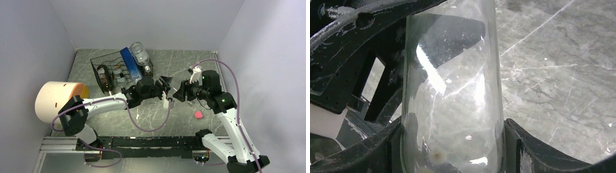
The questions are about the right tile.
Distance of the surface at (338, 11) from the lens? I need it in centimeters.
11.1
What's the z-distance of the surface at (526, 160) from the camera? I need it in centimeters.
8.2
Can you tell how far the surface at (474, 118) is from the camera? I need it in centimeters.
12.2
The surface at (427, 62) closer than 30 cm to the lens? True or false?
true
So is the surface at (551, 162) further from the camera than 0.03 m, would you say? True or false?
true
